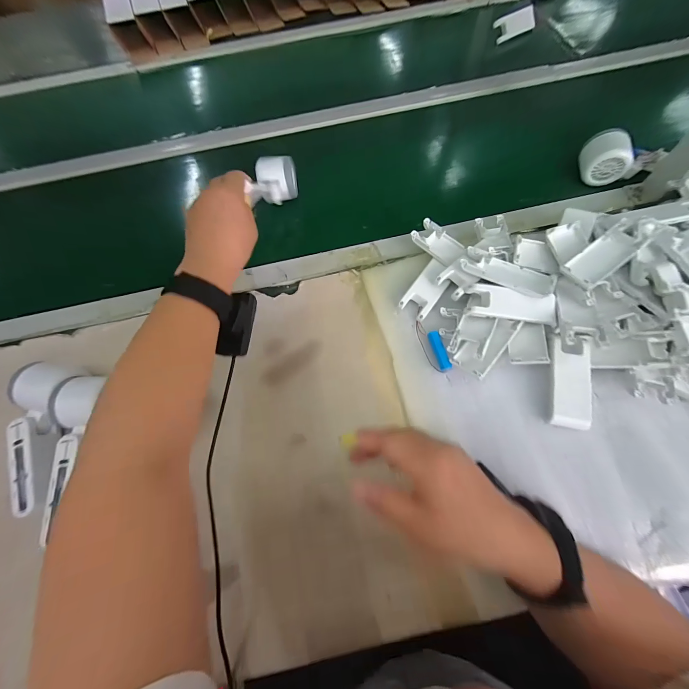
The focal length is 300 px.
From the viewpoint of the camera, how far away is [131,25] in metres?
0.664

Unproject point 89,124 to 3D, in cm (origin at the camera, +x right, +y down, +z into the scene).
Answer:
(-102.1, -87.9, 119.8)

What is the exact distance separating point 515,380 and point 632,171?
0.385 m

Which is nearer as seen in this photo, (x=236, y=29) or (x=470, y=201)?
(x=236, y=29)

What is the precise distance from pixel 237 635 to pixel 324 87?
1.759 metres

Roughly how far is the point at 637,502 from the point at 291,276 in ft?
1.531

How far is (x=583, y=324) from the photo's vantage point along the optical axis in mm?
332

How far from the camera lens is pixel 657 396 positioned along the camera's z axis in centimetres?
32.1

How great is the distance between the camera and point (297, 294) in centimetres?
41.9

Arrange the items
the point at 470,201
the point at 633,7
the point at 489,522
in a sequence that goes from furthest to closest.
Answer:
the point at 470,201 → the point at 633,7 → the point at 489,522

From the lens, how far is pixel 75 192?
3.266 ft

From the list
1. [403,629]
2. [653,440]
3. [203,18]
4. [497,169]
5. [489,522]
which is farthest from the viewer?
[497,169]

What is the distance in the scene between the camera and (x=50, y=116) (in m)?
1.101

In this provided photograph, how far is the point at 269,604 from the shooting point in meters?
0.280

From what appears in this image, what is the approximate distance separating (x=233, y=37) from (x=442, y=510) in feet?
3.374

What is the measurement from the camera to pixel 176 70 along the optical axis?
1259 mm

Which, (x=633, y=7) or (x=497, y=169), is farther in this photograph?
(x=497, y=169)

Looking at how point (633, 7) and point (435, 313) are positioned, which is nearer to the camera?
point (435, 313)

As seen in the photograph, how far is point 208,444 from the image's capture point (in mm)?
299

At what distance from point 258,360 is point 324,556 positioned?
0.752 feet

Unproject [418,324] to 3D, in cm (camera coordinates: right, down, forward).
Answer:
(9.6, -2.6, 38.7)

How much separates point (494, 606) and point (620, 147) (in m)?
0.583

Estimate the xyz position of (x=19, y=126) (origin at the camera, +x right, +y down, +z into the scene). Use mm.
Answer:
(-1162, -778, 1070)
